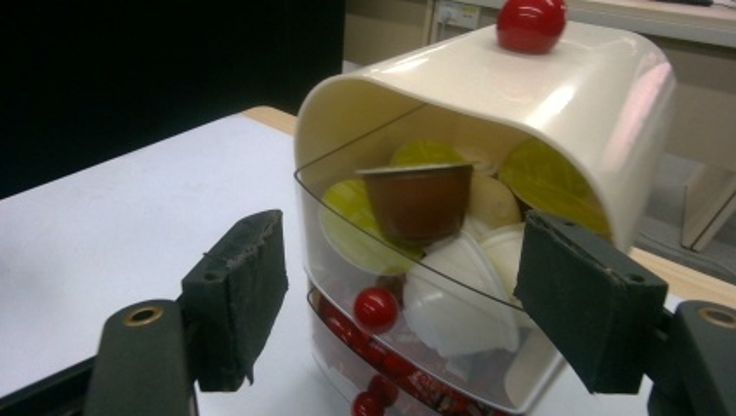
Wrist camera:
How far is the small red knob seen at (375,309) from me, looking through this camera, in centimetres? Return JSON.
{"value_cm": 13.4}
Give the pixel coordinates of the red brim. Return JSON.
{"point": null}
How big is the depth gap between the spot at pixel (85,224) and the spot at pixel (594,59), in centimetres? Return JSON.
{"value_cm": 21.6}
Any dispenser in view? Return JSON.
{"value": true}
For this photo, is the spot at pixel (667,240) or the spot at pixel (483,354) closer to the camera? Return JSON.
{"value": "spot at pixel (483,354)"}
